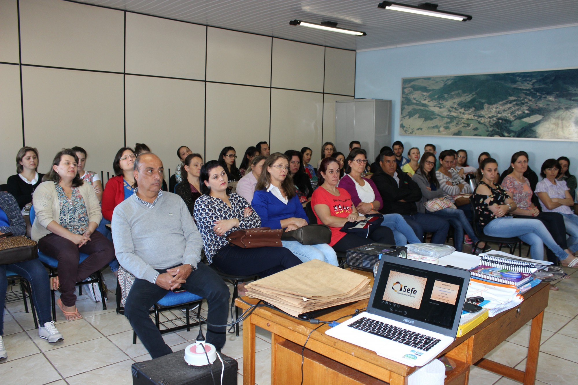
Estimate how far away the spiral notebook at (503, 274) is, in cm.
220.9
